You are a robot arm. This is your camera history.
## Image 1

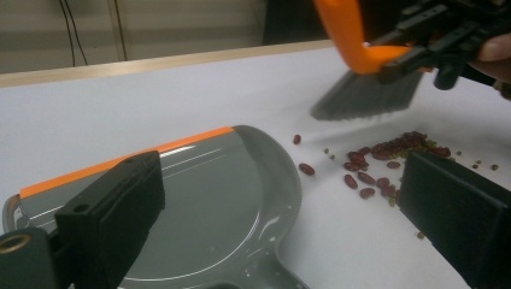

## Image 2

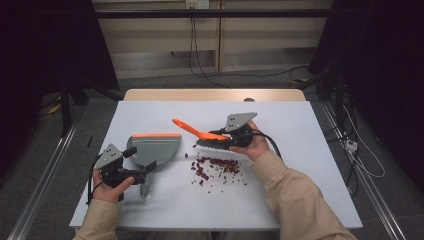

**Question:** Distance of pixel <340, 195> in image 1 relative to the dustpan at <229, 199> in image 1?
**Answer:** My estimate is 0.095 m.

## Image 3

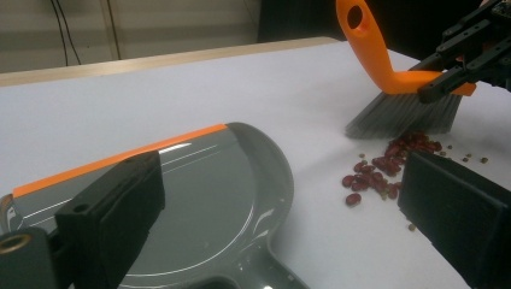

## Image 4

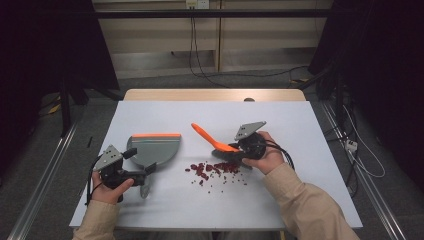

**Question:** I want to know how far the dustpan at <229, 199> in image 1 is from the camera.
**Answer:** Maybe 0.204 m.

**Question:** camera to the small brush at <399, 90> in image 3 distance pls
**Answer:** It's 0.258 m away.

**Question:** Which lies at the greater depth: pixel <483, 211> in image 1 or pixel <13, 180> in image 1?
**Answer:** The farther one is pixel <13, 180> in image 1.

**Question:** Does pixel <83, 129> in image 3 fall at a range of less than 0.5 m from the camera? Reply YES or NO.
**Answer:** YES.

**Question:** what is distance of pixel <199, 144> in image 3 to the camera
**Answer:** Close to 0.246 m.

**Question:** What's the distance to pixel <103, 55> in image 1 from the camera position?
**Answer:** 1.260 m or so.

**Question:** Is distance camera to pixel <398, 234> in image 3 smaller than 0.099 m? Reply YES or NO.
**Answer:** NO.

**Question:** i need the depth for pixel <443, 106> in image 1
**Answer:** Its depth is about 0.404 m.

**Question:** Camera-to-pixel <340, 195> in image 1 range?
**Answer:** Maybe 0.224 m.

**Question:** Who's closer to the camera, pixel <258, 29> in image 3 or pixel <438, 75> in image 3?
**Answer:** Going with pixel <438, 75> in image 3.

